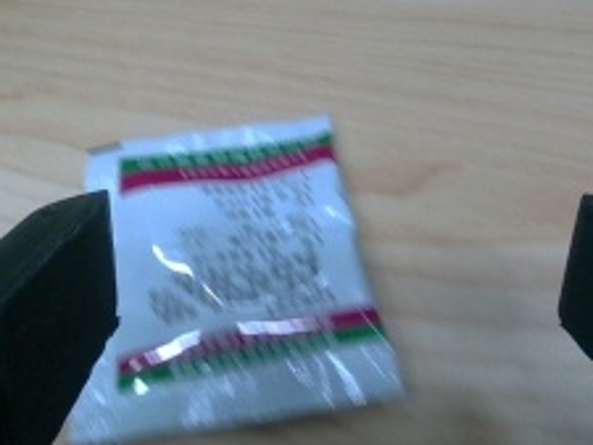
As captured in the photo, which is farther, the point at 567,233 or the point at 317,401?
the point at 567,233

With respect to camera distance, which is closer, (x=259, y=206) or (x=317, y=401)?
(x=317, y=401)

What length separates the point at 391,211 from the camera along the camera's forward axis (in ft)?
0.49

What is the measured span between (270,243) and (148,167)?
0.04 metres

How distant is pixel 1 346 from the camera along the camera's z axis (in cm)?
6.2

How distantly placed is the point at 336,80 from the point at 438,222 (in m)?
0.06

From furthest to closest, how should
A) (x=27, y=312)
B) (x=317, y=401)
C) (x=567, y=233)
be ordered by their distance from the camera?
(x=567, y=233)
(x=317, y=401)
(x=27, y=312)

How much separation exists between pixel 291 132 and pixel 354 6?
0.220 feet

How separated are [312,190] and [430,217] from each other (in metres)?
0.03

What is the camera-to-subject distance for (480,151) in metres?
0.16

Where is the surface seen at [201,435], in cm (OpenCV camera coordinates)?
(-2.0, 4.5, 12.1)

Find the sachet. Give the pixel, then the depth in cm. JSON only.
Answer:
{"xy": [243, 280], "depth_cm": 13.1}

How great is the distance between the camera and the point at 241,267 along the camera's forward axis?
133mm

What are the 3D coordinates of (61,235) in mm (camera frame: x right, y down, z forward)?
(-31, 2, 76)

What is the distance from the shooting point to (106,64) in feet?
0.62

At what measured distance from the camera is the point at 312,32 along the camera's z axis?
193 millimetres

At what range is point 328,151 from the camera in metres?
0.15

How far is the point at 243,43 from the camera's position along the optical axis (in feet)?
0.63
